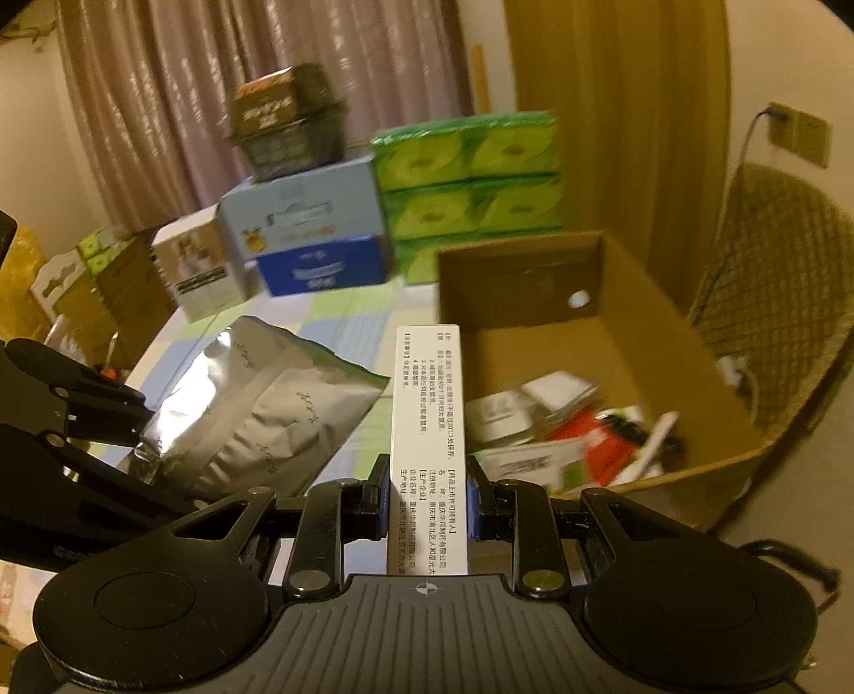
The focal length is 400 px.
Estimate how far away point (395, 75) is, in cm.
116.1
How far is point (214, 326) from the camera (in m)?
0.648
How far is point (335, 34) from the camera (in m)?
1.048
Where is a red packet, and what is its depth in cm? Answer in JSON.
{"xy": [609, 451], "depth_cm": 29.8}
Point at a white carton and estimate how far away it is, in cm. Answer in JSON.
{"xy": [428, 523], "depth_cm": 11.6}
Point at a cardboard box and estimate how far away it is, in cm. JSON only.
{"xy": [330, 203], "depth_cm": 55.7}
